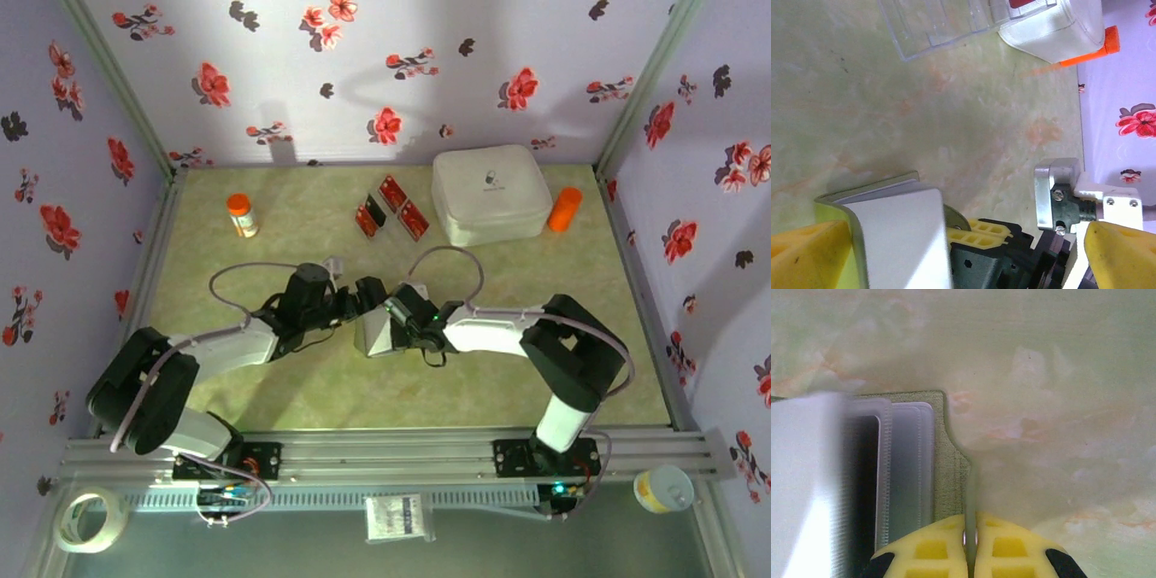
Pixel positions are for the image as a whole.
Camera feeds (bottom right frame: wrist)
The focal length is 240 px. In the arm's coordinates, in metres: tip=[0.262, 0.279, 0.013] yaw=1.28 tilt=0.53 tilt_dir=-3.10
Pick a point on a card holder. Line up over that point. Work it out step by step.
Card holder: pixel (950, 469)
Spot straight below the gripper: (970, 522)
Gap right in the picture ≈ -0.008 m
Gap up in the picture ≈ 0.022 m
Picture right, in the arm's axes = (cos(yaw), sin(yaw)) = (cos(1.28), sin(1.28)) = (0.287, 0.958)
Picture up, in the arm's axes = (-sin(yaw), cos(yaw)) = (-0.958, 0.287)
Move = gap right × picture right + gap up × picture up = -0.008 × (0.287, 0.958) + 0.022 × (-0.958, 0.287) = (-0.023, -0.001) m
New position = tip + move = (0.262, 0.279) + (-0.023, -0.001) = (0.239, 0.278) m
Length of the move = √((-0.023)² + (-0.001)²) = 0.023 m
Lined up before the move (within 0.02 m)? 0.023 ≥ 0.02, so no
